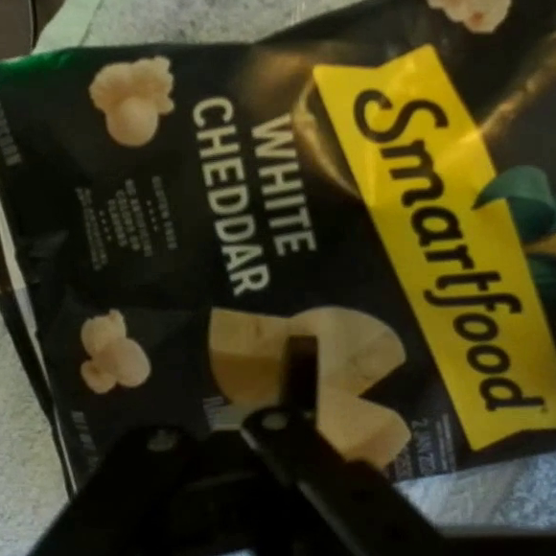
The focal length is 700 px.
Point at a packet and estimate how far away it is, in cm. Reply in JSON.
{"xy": [446, 180], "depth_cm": 14.5}
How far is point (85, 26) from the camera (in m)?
0.18
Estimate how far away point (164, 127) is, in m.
0.15
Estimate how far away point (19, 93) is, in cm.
15.9
